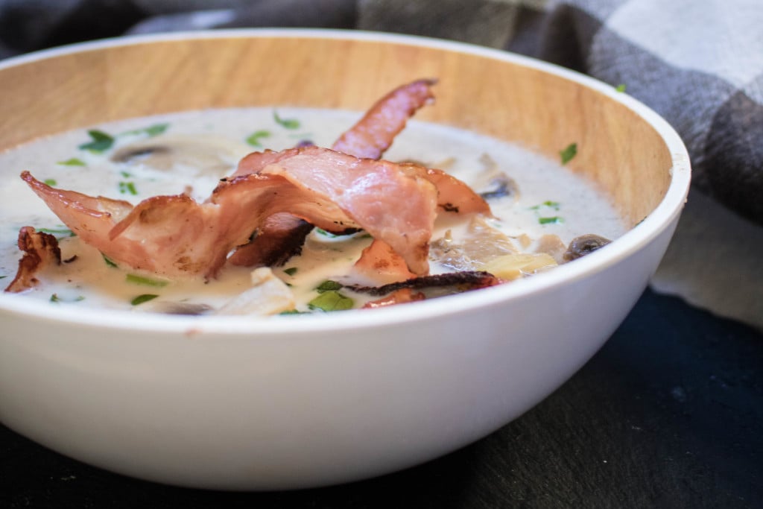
| Euclidean the bacon strip at column 251, row 204–the mushroom slice at column 183, row 154 | 3.2 inches. |
| farther one between the green herb garnish at column 150, row 130 and point column 220, row 431 | The green herb garnish at column 150, row 130. |
| d_depth(the mushroom slice at column 183, row 154, the bacon strip at column 251, row 204) | 3.0 inches. |
| lens-to-point column 510, row 73 distance | 13.0 inches. |
